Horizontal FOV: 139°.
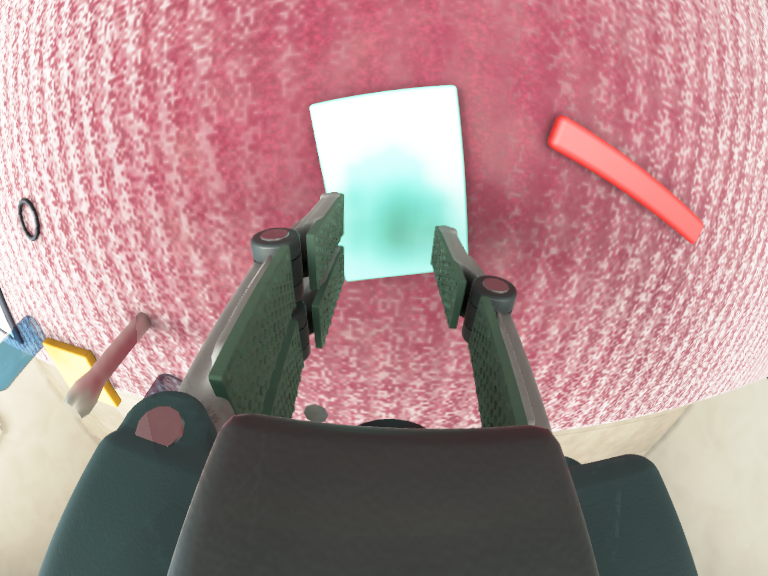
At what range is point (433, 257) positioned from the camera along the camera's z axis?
189 mm

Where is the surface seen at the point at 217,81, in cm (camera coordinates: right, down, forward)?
(-12.3, -15.3, 17.7)

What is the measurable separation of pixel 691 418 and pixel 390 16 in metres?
3.250

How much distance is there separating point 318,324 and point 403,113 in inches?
5.71

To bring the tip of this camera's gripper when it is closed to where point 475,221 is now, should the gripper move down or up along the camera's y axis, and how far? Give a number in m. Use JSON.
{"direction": "up", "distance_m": 0.035}

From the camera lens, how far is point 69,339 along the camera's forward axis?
333 mm

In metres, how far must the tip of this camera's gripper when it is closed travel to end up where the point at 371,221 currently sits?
0.062

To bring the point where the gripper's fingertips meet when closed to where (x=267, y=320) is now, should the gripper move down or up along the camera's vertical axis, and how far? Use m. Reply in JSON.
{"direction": "down", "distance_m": 0.026}

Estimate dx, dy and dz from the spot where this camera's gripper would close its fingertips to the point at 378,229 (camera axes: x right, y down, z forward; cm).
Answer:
(-0.6, -2.7, 5.6)

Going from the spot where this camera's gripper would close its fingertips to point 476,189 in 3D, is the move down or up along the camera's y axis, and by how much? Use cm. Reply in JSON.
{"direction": "up", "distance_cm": 5.6}

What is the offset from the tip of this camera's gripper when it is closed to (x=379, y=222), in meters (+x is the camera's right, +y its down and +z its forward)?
(-0.005, -0.031, 0.053)

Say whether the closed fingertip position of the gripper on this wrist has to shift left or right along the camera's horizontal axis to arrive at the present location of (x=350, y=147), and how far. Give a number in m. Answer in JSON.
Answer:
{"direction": "left", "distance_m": 0.025}

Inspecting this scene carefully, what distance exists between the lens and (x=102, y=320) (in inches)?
11.95

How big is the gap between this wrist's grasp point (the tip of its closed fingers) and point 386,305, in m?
0.105

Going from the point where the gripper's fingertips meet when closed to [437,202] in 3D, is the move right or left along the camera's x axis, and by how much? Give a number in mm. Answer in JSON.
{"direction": "right", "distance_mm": 36}

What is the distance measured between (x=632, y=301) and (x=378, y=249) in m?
0.276

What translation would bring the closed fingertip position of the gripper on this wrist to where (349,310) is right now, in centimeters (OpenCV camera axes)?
(-3.3, 3.6, 10.4)

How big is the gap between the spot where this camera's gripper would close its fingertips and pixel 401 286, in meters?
0.092

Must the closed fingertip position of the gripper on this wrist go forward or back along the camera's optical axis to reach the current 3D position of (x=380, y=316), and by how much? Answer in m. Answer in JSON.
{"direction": "forward", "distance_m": 0.106}

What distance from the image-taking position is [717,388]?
1.226 feet
